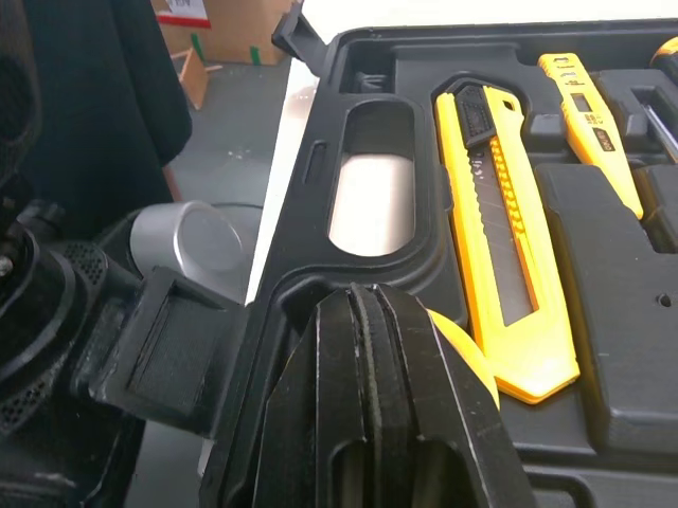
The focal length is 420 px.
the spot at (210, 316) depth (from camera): 97 mm
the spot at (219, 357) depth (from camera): 93 mm
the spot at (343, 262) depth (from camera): 115 mm
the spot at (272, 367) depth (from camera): 95 mm
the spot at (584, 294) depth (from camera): 107 mm
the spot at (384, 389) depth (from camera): 61 mm
